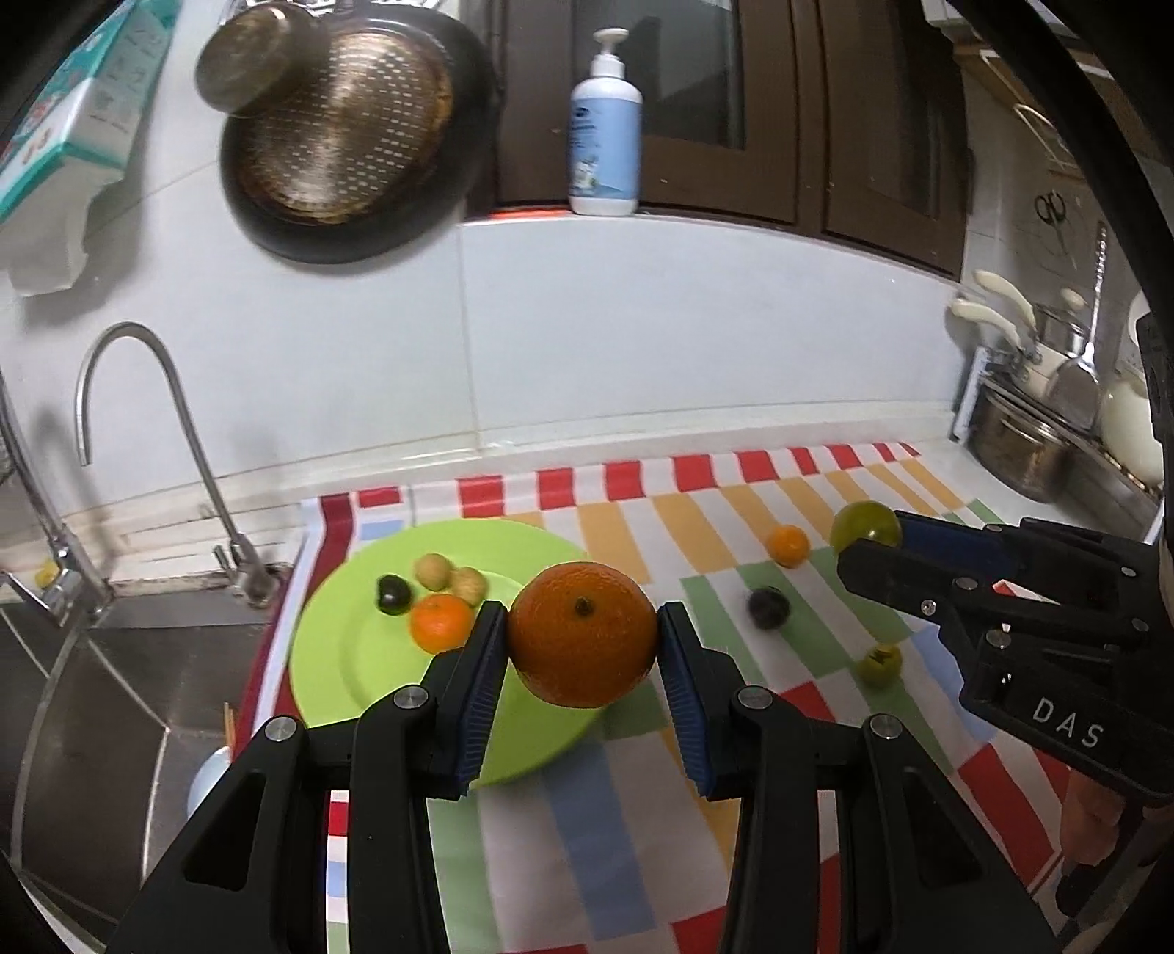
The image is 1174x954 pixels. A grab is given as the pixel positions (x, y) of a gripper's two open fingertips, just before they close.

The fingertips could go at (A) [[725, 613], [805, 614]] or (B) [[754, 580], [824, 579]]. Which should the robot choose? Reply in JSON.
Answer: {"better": "A", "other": "misses"}

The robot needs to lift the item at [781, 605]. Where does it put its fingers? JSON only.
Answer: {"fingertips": [[732, 601], [800, 627]]}

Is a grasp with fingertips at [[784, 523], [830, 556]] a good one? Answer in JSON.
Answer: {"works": false, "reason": "misses"}

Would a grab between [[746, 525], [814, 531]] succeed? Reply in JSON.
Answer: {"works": false, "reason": "misses"}

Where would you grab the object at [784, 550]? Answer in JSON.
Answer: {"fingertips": [[739, 545], [832, 566]]}

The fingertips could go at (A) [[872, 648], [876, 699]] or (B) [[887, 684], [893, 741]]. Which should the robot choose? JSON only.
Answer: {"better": "A", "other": "finger_hits_object"}

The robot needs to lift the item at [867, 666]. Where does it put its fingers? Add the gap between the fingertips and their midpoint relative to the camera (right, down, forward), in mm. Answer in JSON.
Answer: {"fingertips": [[858, 709], [903, 649]], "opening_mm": 70, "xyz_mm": [197, 117, 230]}

